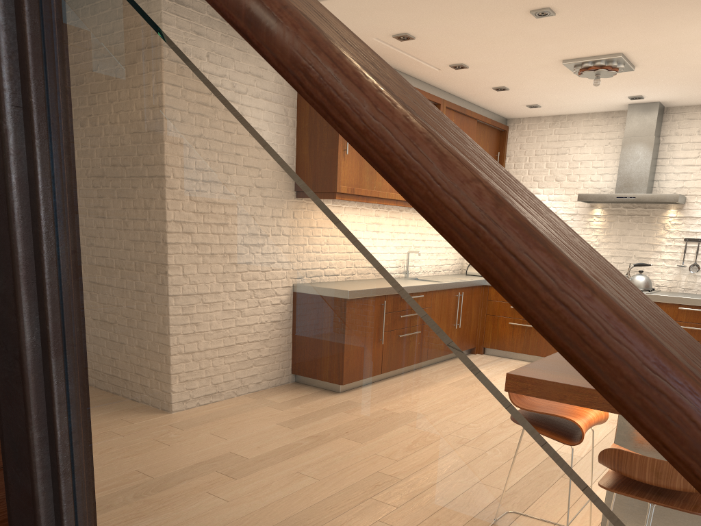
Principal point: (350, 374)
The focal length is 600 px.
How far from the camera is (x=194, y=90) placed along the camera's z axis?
522mm

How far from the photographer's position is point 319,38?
15.4 inches

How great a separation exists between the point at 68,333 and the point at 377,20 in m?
4.14

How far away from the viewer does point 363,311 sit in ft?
1.48

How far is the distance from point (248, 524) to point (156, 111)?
40cm

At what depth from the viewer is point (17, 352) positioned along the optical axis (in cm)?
72

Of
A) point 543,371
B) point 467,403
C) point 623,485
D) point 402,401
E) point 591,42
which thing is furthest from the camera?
point 591,42

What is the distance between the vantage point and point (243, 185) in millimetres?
506

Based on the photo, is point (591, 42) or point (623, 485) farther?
point (591, 42)

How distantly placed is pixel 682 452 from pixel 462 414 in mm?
149

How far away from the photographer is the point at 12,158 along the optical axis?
667 millimetres

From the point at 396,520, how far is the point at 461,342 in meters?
6.59

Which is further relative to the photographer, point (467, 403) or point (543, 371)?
point (543, 371)

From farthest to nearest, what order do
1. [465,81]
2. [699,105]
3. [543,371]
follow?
1. [699,105]
2. [465,81]
3. [543,371]

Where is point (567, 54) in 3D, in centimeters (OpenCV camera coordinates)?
(169, -248, 463)

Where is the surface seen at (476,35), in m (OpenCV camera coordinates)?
(0.91, -2.44, 4.30)

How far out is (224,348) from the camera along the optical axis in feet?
1.82

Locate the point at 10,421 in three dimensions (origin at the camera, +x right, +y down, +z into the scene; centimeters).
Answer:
(-44, 6, 77)

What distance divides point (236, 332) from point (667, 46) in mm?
5081

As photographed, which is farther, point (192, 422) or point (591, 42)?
point (591, 42)

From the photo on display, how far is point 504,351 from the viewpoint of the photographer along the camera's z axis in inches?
283

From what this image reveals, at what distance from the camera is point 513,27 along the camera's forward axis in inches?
161

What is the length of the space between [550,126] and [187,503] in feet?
24.5
